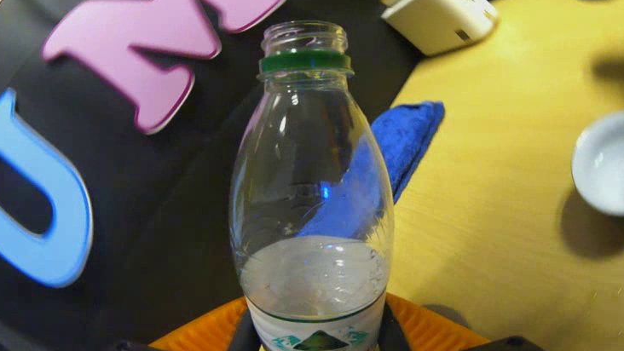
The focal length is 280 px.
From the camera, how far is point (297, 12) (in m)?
0.382

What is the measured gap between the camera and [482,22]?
1.096ft

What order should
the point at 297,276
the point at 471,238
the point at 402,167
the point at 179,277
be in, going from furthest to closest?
the point at 179,277 > the point at 402,167 > the point at 471,238 > the point at 297,276

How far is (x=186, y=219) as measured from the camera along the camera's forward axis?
39.0 cm

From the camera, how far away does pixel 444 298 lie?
0.514 ft

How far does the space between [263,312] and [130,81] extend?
39.4cm

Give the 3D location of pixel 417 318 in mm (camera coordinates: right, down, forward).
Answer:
(47, 73, 101)

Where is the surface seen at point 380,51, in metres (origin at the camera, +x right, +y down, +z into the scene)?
(0.131, -0.271, 0.464)

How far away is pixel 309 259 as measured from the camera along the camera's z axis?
84 mm

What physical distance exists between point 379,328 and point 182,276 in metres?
0.407

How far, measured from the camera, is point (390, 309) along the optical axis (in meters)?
0.113

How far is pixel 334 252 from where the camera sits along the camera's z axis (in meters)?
0.085

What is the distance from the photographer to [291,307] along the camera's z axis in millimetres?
85

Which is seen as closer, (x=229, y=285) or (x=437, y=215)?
(x=437, y=215)

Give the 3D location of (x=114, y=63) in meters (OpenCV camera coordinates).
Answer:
(-0.295, -0.187, 0.295)

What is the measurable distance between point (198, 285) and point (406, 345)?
439 mm

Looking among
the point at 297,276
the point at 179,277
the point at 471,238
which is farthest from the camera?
the point at 179,277

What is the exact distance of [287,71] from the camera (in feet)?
0.272

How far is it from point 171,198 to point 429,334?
38.9cm

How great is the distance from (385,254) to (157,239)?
398 millimetres

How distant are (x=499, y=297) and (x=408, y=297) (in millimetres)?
77

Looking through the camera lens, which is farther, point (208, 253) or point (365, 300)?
point (208, 253)

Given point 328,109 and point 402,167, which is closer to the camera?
point 328,109
